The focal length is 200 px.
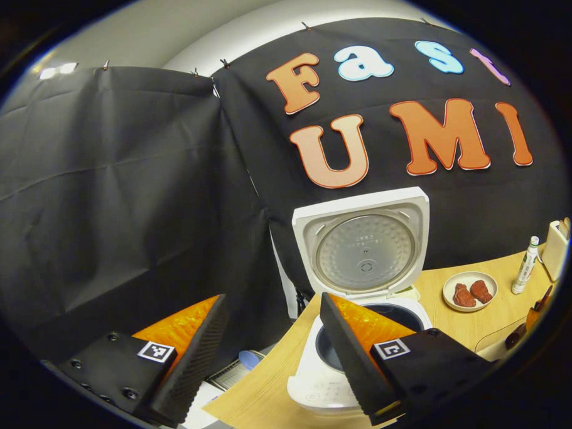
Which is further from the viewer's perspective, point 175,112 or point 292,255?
point 292,255

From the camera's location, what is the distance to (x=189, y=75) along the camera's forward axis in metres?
0.836

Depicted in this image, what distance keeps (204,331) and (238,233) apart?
86.0 cm

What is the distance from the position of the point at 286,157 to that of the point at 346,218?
0.737 metres

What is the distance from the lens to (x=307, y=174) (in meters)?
0.907

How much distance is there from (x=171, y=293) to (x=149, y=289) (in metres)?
0.091

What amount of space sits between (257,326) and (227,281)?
1.460 ft

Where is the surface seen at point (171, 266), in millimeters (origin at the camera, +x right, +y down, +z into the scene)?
(-397, 206, 601)

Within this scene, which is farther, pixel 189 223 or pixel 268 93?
pixel 268 93

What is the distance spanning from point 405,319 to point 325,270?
0.224 meters

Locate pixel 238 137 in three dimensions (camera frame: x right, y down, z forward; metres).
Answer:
(-0.258, -0.496, 1.034)

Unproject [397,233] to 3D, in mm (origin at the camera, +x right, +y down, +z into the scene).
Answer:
(196, 38, 312)

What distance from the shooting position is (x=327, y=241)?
359 millimetres

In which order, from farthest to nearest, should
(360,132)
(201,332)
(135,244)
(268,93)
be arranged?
(268,93) > (360,132) > (135,244) > (201,332)

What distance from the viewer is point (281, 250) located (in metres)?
1.123

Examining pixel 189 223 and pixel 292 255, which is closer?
pixel 189 223

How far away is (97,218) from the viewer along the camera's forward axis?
408mm

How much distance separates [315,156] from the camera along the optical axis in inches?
33.58

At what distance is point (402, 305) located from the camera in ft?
1.102

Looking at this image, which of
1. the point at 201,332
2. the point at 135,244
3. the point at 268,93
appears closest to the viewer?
the point at 201,332

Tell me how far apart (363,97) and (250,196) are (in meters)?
0.771

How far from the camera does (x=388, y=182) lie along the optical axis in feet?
2.232

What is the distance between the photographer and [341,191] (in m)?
0.822
